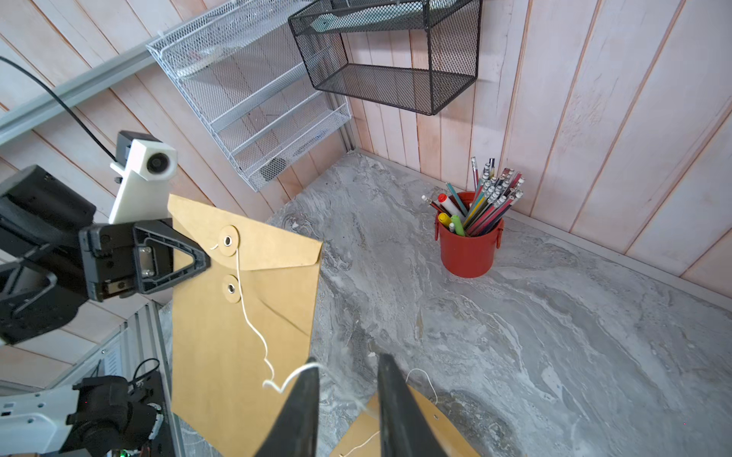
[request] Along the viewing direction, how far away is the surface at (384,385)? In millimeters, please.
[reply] Approximately 78 millimeters
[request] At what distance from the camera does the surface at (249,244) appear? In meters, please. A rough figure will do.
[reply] Approximately 0.21 meters
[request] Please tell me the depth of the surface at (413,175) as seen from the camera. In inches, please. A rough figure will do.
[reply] Approximately 27 inches
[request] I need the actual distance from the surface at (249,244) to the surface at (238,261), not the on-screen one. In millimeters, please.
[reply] Approximately 21 millimeters
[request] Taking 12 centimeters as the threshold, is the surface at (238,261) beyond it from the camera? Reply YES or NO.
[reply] YES
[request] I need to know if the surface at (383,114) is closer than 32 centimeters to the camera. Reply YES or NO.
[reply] NO
